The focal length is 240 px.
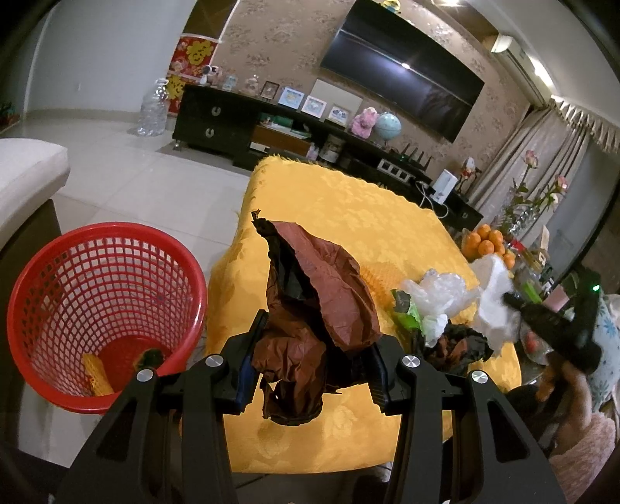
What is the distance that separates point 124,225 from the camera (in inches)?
8.11

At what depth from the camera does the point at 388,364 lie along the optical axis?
77mm

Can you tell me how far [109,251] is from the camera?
0.20 m

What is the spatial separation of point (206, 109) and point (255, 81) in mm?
332

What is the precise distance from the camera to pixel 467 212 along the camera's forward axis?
5.220 feet

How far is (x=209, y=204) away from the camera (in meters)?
0.97

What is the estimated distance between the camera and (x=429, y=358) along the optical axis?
0.759 ft

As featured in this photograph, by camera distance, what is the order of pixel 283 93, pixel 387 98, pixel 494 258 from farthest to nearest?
pixel 387 98 > pixel 283 93 > pixel 494 258

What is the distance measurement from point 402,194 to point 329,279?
62.26 inches

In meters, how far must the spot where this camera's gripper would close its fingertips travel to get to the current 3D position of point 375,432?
0.14

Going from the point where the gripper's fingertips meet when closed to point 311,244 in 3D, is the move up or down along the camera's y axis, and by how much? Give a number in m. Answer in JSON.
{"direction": "up", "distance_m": 0.041}

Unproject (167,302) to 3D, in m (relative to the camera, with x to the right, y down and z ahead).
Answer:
(-0.173, 0.053, 0.249)

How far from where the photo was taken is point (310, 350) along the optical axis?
0.282 feet

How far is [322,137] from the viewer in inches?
56.92

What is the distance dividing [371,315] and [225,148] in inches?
58.02

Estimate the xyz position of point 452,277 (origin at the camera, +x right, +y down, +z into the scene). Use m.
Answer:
(0.193, 0.025, 0.284)

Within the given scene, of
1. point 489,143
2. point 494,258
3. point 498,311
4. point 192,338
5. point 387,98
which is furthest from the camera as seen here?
point 489,143

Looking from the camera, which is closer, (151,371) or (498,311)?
(151,371)

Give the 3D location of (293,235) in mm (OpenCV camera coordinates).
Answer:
(-7, -9, 101)

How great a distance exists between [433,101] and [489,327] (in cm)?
184.8

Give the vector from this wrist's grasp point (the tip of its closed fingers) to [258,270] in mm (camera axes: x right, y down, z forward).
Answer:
(-57, -22, 127)

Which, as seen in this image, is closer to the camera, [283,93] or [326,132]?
[283,93]

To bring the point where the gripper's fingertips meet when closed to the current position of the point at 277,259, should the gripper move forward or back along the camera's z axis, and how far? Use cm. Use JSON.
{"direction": "back", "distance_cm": 3.0}

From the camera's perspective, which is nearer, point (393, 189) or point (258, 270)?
point (258, 270)

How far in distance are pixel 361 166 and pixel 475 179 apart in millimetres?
1303

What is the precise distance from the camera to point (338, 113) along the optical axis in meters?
1.26

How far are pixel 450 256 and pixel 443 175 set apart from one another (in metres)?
1.20
